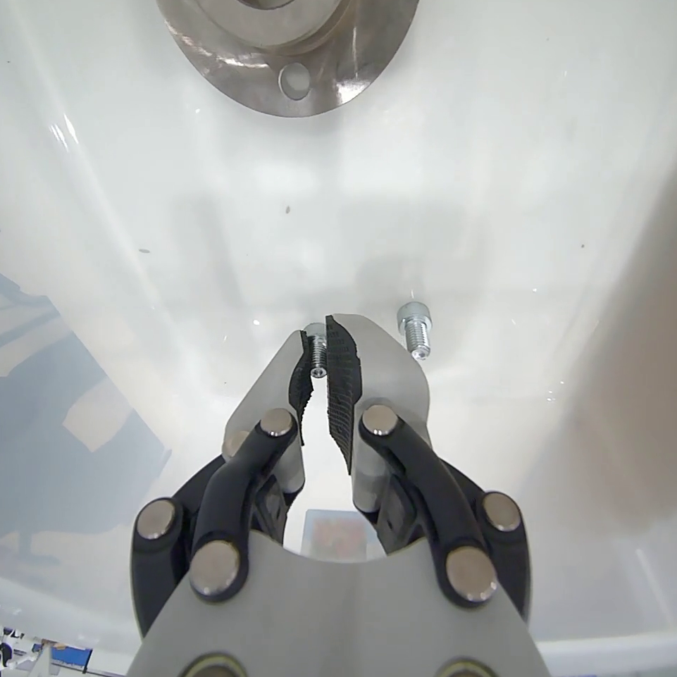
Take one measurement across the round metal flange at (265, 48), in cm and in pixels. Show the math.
Actual size ≈ 4.9 cm
Edges: (179, 48), (398, 48)
Apparent size = 398 − 179 = 219 px
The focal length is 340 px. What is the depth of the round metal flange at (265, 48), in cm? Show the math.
Depth = focal length × actual size / apparent size = 340 × 4.9 / 219 = 7.6 cm
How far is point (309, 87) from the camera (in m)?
0.076
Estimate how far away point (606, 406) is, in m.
0.128
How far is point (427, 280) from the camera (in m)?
0.118
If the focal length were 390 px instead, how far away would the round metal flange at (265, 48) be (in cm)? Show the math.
Depth = focal length × actual size / apparent size = 390 × 4.9 / 219 = 8.7 cm
